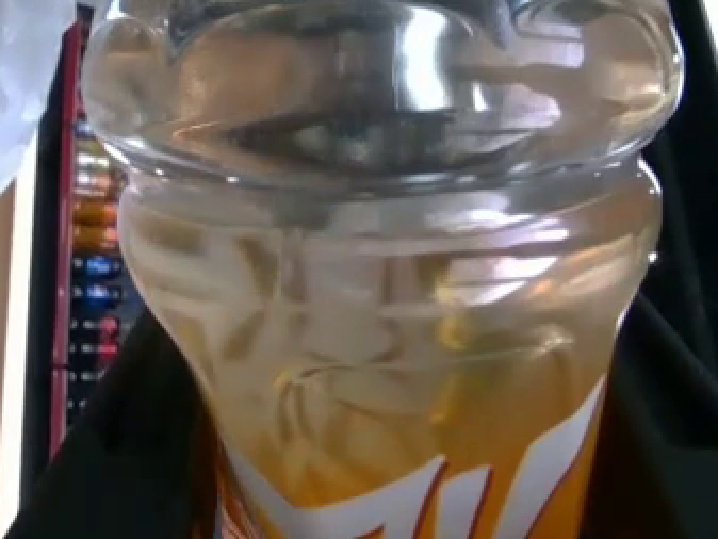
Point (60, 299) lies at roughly 28.8 inches from the camera.
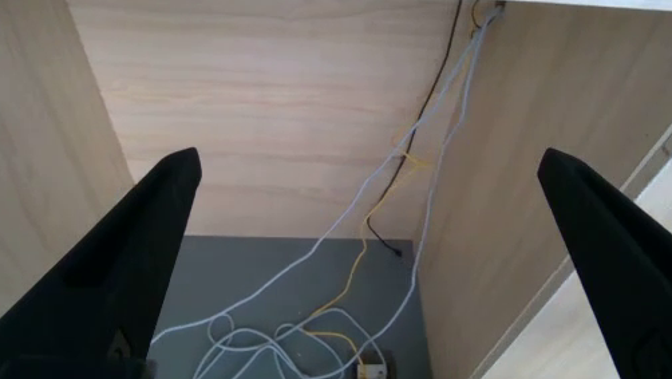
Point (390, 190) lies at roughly 46.0 inches from the camera.
